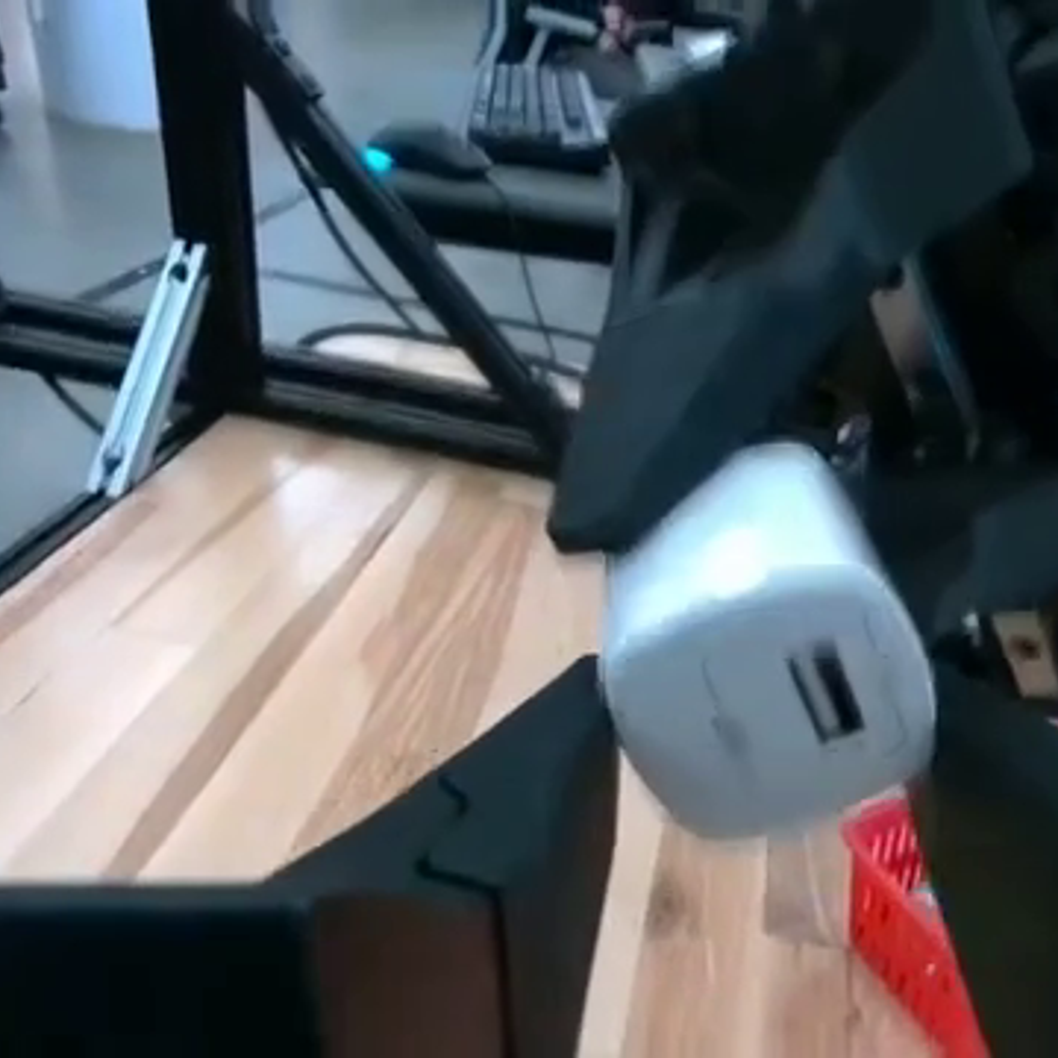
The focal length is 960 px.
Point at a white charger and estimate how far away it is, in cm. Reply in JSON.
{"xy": [768, 677], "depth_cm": 8.5}
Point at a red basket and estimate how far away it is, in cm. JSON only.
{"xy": [897, 936], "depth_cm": 33.5}
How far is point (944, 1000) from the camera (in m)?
0.319
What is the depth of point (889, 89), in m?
0.114
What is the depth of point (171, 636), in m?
0.432
